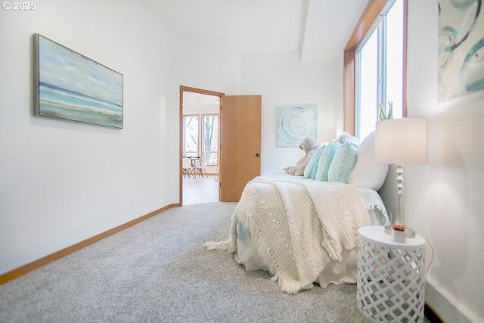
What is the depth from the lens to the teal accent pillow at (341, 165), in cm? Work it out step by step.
Edges: (351, 142), (335, 182)
Actual size across the view ≈ 34.9 cm
Size in pixels = √((351 − 335)² + (182 − 142)²) = 43 px
Focal length ≈ 230 px
Distance from the camera = focal length × actual size / size in pixels = 230 × 34.9 / 43 = 186.7 cm
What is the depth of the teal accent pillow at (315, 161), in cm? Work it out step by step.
Edges: (321, 145), (310, 178)
Actual size across the view ≈ 37.1 cm
Size in pixels = √((321 − 310)² + (178 − 145)²) = 35 px
Distance from the camera = focal length × actual size / size in pixels = 230 × 37.1 / 35 = 243.8 cm
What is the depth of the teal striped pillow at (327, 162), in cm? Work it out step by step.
Edges: (334, 140), (319, 180)
Actual size across the view ≈ 38.9 cm
Size in pixels = √((334 − 319)² + (180 − 140)²) = 43 px
Distance from the camera = focal length × actual size / size in pixels = 230 × 38.9 / 43 = 208.1 cm
